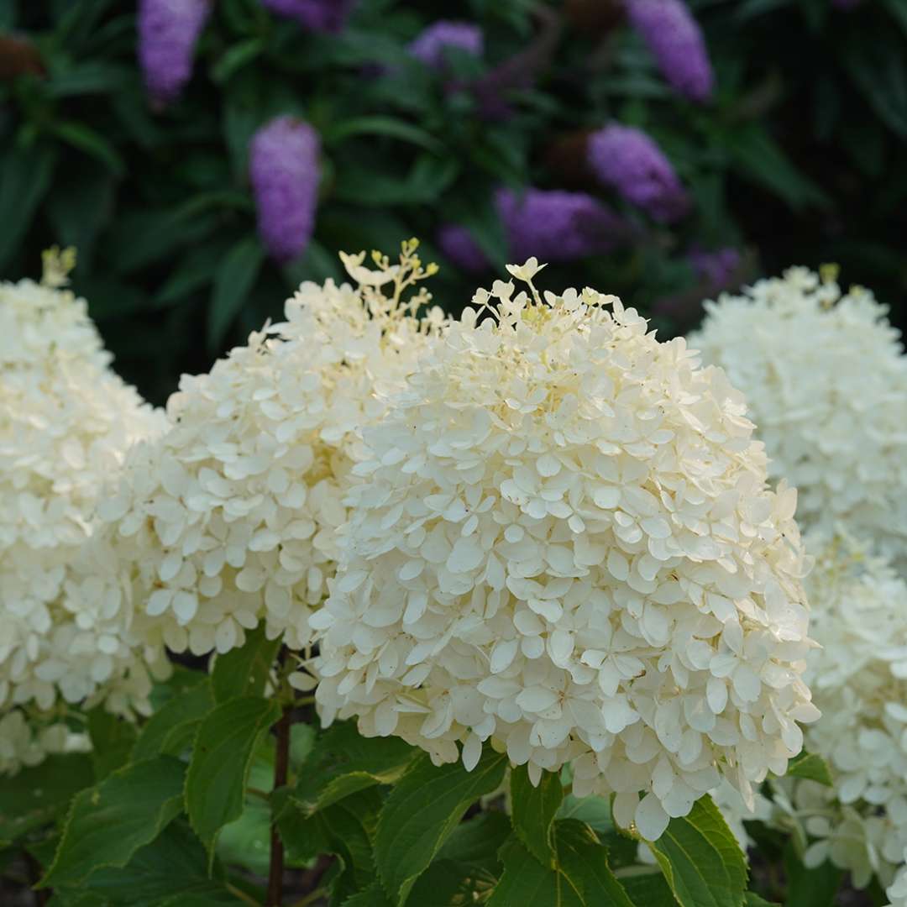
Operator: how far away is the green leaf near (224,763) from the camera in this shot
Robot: ~0.881 meters
